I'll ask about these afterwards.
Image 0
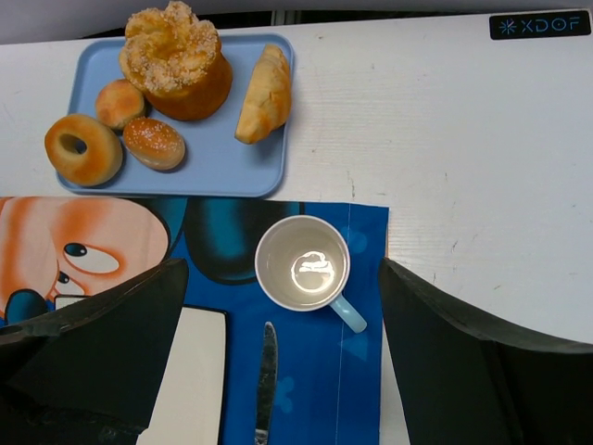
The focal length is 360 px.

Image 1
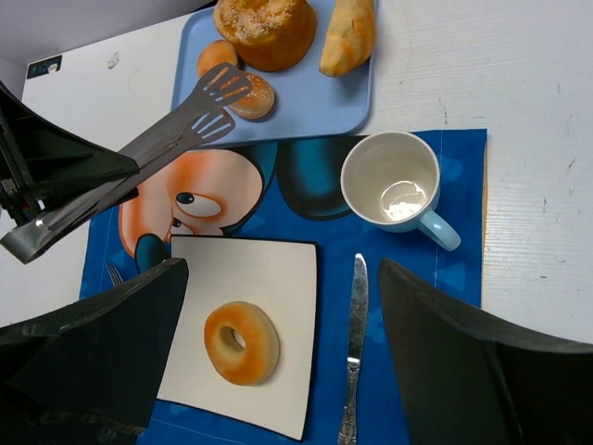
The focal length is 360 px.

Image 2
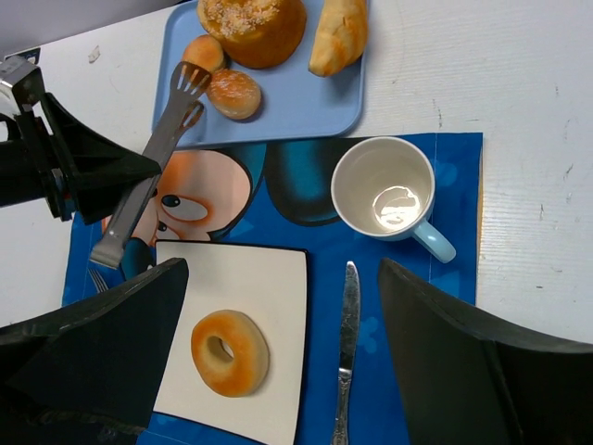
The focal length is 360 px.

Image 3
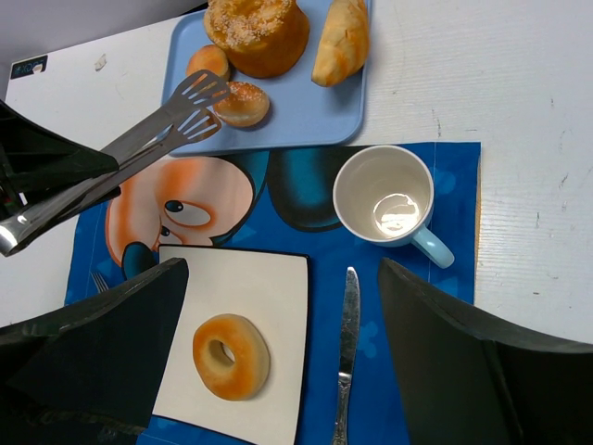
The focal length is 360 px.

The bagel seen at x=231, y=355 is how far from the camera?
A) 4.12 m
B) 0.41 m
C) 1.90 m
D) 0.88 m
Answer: B) 0.41 m
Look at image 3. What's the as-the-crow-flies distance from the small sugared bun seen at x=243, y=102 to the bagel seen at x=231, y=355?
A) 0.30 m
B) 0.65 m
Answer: A) 0.30 m
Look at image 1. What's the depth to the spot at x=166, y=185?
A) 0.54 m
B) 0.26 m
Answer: A) 0.54 m
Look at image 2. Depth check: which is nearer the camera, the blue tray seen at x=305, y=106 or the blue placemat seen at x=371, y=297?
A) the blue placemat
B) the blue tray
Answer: A) the blue placemat
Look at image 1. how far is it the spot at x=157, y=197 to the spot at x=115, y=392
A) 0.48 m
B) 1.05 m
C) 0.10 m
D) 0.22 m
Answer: A) 0.48 m
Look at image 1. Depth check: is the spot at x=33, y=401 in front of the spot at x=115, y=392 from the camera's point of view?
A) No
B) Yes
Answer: B) Yes
